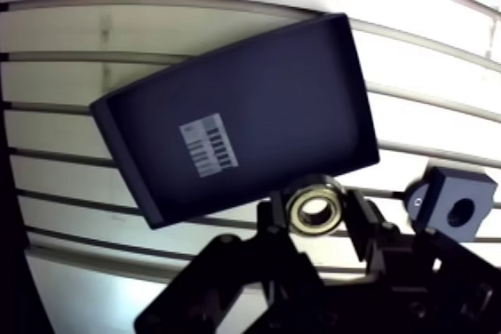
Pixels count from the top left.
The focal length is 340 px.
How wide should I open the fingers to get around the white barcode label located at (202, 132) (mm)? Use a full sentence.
From the image, the width of the white barcode label located at (202, 132) is estimated at 35 mm.
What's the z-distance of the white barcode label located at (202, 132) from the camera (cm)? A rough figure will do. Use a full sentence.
The distance between the lens and the white barcode label located at (202, 132) is 28 cm.
